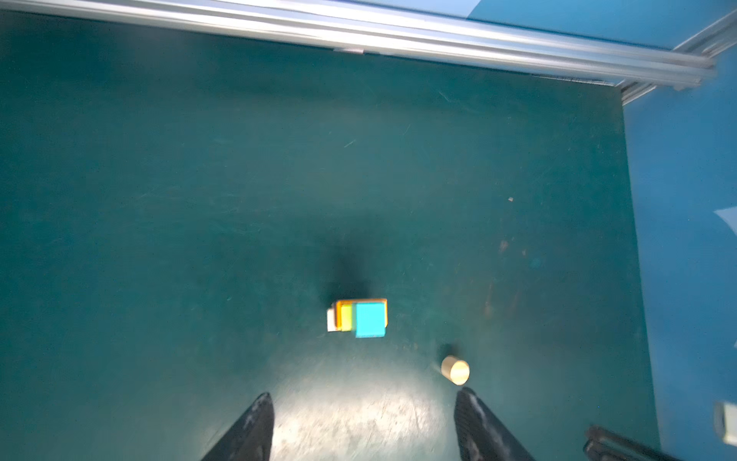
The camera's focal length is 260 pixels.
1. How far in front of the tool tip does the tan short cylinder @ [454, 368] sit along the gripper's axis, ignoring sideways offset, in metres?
0.204 m
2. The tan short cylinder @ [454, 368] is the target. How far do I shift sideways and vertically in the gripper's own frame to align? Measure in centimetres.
13.6 cm to the right; 22.3 cm down
